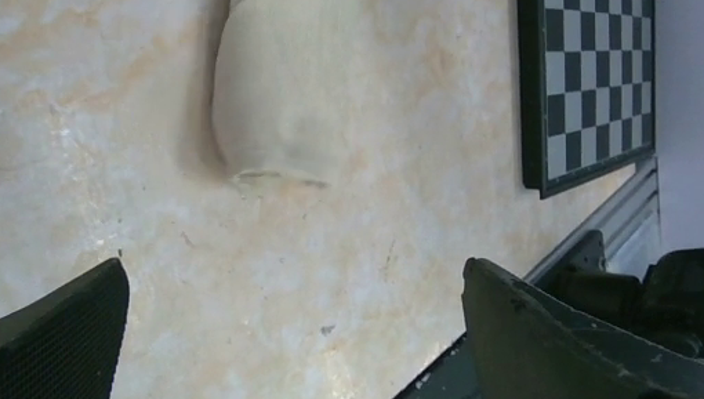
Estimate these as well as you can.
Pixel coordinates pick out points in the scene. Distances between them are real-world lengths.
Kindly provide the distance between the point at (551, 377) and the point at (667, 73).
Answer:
762 millimeters.
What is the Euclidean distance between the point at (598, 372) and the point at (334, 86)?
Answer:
285 millimeters.
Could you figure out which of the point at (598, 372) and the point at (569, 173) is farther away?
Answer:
The point at (569, 173).
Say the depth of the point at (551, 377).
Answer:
101 millimeters.
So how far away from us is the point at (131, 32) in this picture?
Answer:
252 millimeters.
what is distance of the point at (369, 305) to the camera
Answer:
390 millimeters.
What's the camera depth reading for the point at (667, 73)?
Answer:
755 millimeters.
